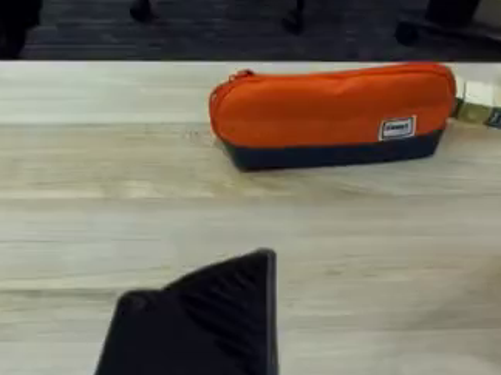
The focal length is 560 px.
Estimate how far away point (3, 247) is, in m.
0.505
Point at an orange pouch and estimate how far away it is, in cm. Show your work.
Location: (354, 116)
Endpoints: (212, 122), (450, 110)
Size in the image = √((450 − 212)² + (122 − 110)²) = 238 px
True size ≈ 22.8 cm
Depth = focal length × true size ÷ size in the image = 560 × 22.8 ÷ 238 = 53.6 cm
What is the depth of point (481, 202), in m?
0.550
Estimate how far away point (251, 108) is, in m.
0.503
